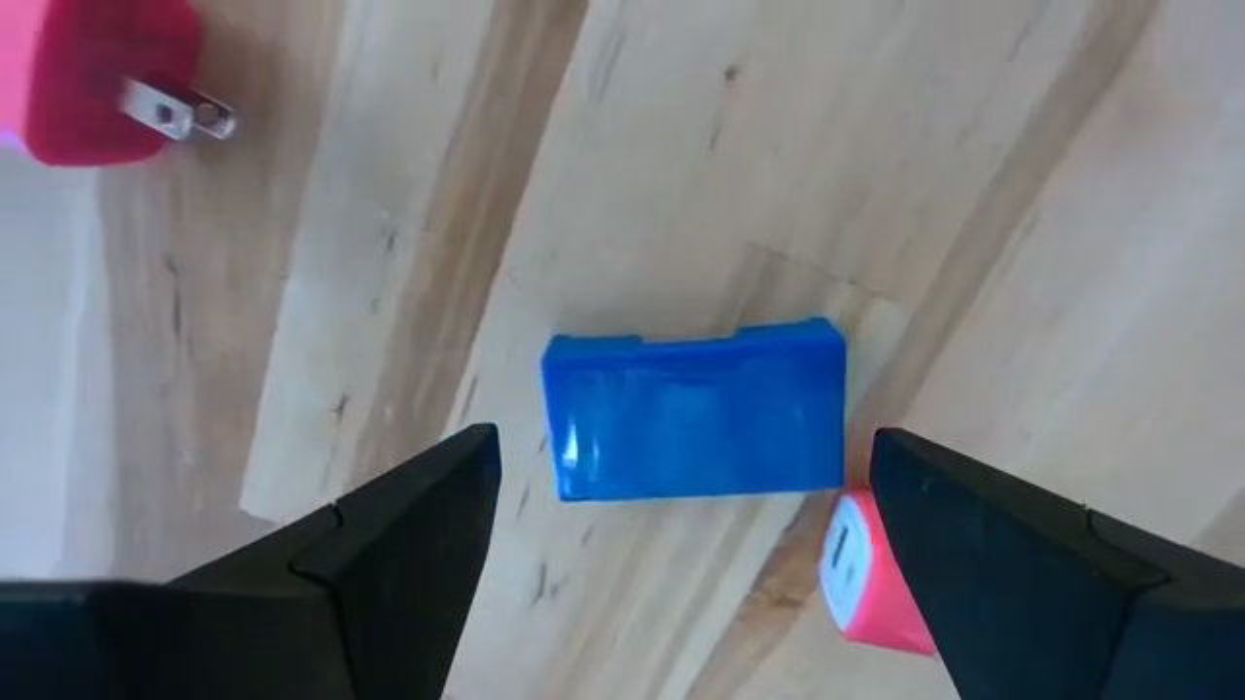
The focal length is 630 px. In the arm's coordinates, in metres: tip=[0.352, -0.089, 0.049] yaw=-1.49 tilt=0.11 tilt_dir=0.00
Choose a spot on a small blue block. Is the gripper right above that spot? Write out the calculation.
Small blue block: pixel (703, 417)
Spot straight below the gripper: (675, 422)
Error right in the picture ≈ 0.006 m
Error up in the picture ≈ 0.001 m
Picture right, in the arm's axes = (cos(yaw), sin(yaw)) = (cos(-1.49), sin(-1.49)) = (0.081, -0.997)
Picture up, in the arm's axes = (-sin(yaw), cos(yaw)) = (0.997, 0.081)
Move = error right × picture right + error up × picture up = 0.006 × (0.081, -0.997) + 0.001 × (0.997, 0.081) = (0.001, -0.006) m
Goal = tip + move = (0.352, -0.089) + (0.001, -0.006) = (0.353, -0.095) m
Length of the move = √(0.001² + (-0.006)²) = 0.006 m
Lined up (within 0.02 m)? 0.006 < 0.02, so yes
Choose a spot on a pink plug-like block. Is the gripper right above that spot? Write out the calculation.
Pink plug-like block: pixel (876, 611)
Spot straight below the gripper: (675, 422)
Error right in the picture ≈ 0.043 m
Error up in the picture ≈ -0.040 m
Picture right, in the arm's axes = (cos(yaw), sin(yaw)) = (cos(-1.49), sin(-1.49)) = (0.081, -0.997)
Picture up, in the arm's axes = (-sin(yaw), cos(yaw)) = (0.997, 0.081)
Move = error right × picture right + error up × picture up = 0.043 × (0.081, -0.997) + (-0.040) × (0.997, 0.081) = (-0.036, -0.046) m
Goal = tip + move = (0.352, -0.089) + (-0.036, -0.046) = (0.316, -0.135) m
Length of the move = √((-0.036)² + (-0.046)²) = 0.058 m
Lined up (within 0.02 m)? 0.058 ≥ 0.02, so no
